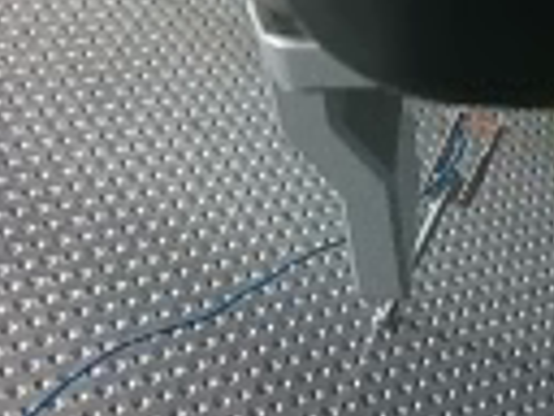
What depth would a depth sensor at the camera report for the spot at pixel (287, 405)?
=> about 77 centimeters
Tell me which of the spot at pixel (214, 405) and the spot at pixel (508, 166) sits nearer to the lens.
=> the spot at pixel (214, 405)
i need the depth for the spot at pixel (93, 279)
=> about 81 centimeters
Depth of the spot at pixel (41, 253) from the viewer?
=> about 81 centimeters
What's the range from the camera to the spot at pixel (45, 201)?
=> about 84 centimeters
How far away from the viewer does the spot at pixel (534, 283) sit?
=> about 92 centimeters
